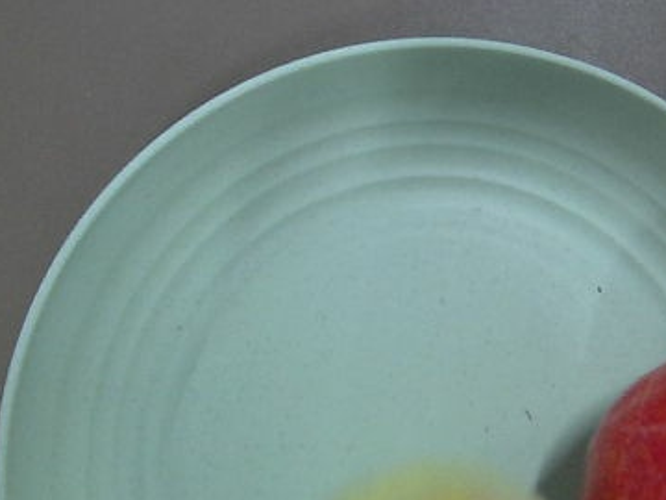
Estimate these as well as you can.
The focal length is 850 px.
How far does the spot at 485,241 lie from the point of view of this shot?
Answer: about 24.4 cm
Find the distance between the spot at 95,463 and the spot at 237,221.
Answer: about 7.7 cm
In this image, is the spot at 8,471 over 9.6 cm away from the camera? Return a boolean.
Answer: true
